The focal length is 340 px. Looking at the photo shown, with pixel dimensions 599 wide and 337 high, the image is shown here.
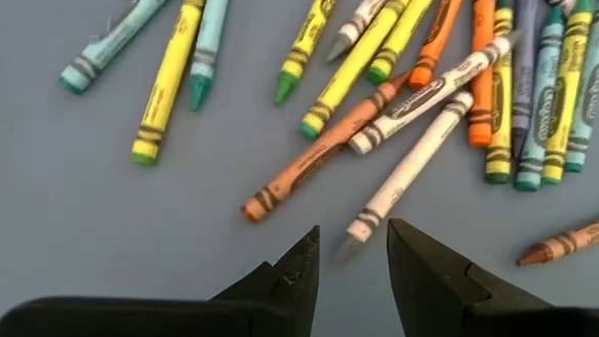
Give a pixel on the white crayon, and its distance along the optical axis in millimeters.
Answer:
(410, 169), 133 millimeters

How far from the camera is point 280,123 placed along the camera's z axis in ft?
0.458

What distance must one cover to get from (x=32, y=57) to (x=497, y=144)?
7.64 inches

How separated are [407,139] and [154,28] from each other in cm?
11.7

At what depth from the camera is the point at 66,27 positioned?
0.473 ft

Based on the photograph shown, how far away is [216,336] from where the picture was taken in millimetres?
35

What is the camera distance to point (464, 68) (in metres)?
0.138

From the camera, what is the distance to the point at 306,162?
0.427 ft

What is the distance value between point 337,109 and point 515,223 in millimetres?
89

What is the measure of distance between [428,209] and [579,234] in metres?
0.065

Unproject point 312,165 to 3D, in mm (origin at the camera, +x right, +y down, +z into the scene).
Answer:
(5, -1, 131)

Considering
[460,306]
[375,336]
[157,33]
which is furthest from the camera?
[157,33]

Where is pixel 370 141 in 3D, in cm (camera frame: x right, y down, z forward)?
(2.8, -1.1, 13.3)

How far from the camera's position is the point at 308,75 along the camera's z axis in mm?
145

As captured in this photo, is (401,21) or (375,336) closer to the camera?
(375,336)

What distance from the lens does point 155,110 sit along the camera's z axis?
0.132 m

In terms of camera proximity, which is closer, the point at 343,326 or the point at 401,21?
the point at 343,326

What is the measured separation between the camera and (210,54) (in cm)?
13.8
